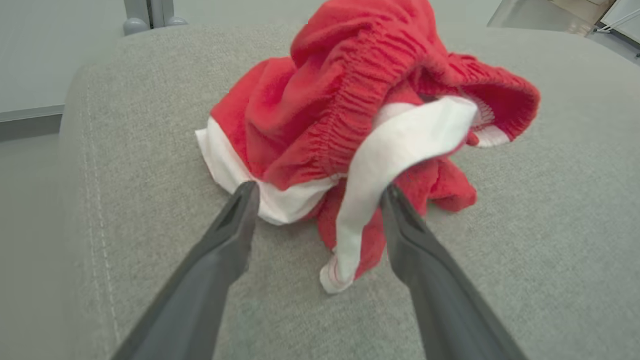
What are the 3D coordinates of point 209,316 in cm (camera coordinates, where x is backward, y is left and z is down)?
(-7.2, 2.6, 3.2)

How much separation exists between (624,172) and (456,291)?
350mm

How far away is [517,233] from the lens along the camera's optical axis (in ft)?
0.660

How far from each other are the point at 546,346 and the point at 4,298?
0.604m

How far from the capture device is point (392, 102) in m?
0.113

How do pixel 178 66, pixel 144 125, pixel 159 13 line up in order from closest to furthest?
1. pixel 144 125
2. pixel 178 66
3. pixel 159 13

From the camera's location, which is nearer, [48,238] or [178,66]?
[178,66]

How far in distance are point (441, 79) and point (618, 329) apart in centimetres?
18.6

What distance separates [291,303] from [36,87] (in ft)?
2.097

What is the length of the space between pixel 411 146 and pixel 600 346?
16.9cm

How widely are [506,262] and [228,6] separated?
0.611 m

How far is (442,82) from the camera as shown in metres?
0.121

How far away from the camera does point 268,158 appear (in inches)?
5.70

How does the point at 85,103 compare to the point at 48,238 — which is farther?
the point at 48,238

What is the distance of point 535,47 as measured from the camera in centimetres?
50.5

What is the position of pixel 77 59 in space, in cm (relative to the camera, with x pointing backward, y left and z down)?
(-49.4, 42.6, -21.1)

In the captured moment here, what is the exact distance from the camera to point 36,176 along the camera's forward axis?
0.509m

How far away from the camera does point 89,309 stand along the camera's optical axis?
0.154 metres

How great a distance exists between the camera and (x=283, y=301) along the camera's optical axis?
0.487 ft

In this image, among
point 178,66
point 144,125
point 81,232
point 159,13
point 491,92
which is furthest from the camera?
point 159,13

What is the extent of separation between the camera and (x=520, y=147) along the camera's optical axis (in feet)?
0.884

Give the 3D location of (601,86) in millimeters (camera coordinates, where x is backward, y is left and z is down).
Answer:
(-449, -421, -139)
